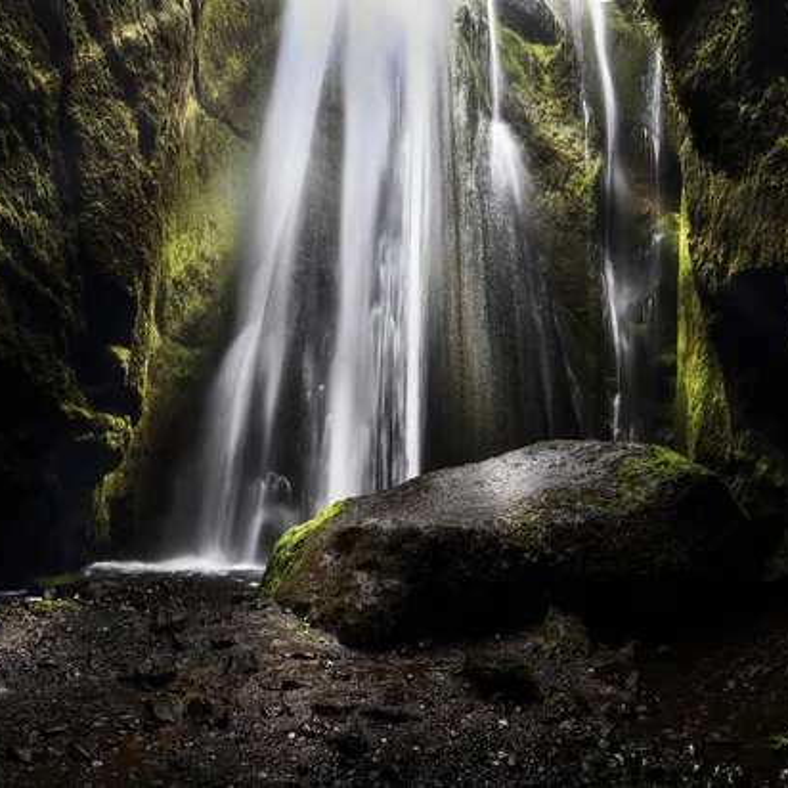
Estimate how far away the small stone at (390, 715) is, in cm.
492.6
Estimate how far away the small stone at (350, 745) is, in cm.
446.5
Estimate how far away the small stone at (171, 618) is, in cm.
732.4
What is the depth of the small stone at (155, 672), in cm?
563.3
